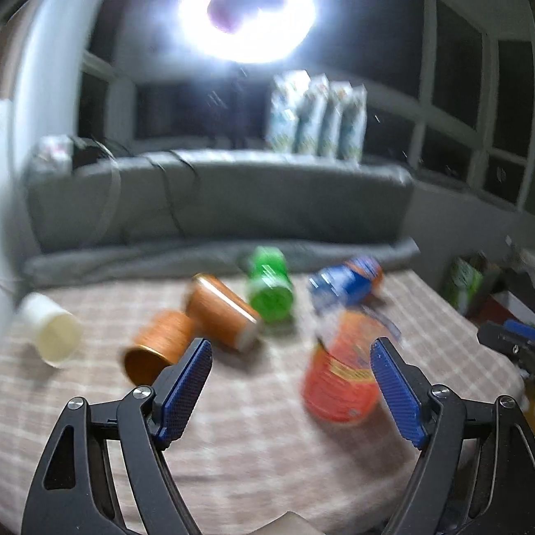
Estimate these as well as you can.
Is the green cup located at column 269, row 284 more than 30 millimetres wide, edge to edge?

yes

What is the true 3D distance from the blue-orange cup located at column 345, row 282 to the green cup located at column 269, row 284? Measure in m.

0.107

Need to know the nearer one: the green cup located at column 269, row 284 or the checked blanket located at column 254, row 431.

checked blanket

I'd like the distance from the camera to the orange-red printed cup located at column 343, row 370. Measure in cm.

18.3

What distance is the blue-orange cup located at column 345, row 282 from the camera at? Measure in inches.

13.8

